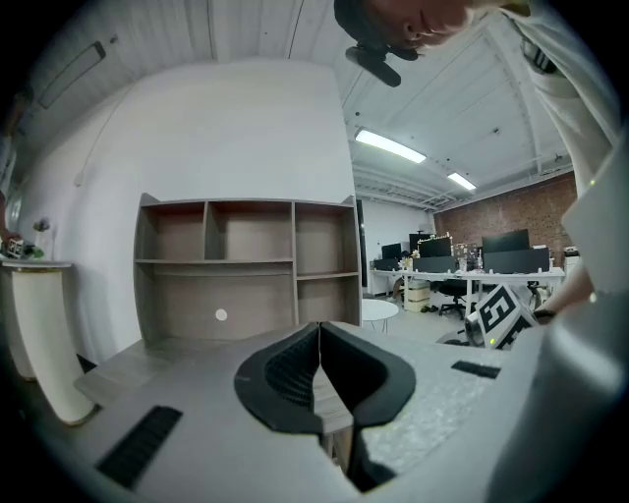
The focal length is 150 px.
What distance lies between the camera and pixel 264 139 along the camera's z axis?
2.118 feet

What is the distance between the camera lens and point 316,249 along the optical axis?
0.670m

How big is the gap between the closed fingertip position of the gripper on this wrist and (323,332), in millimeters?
13

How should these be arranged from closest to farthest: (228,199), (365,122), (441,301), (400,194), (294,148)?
(228,199) → (294,148) → (365,122) → (441,301) → (400,194)

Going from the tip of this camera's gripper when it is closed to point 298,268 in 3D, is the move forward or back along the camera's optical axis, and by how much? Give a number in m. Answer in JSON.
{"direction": "forward", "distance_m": 0.528}

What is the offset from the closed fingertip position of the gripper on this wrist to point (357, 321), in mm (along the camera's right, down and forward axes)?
(167, 256, 471)

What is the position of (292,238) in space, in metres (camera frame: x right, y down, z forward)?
(-0.082, -0.038, 0.509)

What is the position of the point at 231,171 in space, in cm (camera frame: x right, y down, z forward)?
(-39.2, -36.1, 58.9)

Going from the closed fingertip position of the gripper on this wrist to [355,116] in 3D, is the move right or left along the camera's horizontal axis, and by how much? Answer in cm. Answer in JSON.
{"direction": "right", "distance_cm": 52.5}

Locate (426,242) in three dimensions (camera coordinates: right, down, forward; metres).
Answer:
(1.962, -0.122, 2.293)

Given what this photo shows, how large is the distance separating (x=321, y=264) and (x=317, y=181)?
1.363 feet

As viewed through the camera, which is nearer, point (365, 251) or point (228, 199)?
point (228, 199)

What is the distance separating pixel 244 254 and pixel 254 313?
252 millimetres

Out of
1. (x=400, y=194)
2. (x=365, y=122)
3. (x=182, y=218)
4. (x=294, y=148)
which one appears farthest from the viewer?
(x=400, y=194)

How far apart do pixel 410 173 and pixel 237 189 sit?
3716 millimetres

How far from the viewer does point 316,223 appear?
2.232 feet

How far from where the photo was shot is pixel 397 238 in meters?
4.285

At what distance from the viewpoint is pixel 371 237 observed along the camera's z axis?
4039 millimetres

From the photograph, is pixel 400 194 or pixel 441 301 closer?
pixel 441 301

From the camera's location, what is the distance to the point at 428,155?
87.46 inches

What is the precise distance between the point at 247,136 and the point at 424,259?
2877 millimetres

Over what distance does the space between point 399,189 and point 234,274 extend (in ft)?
14.741

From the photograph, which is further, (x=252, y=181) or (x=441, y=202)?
(x=441, y=202)

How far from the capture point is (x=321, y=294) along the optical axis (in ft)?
2.156

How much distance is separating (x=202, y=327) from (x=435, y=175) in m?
4.605

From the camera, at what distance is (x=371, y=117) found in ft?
5.155

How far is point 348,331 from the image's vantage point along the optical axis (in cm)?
9.0
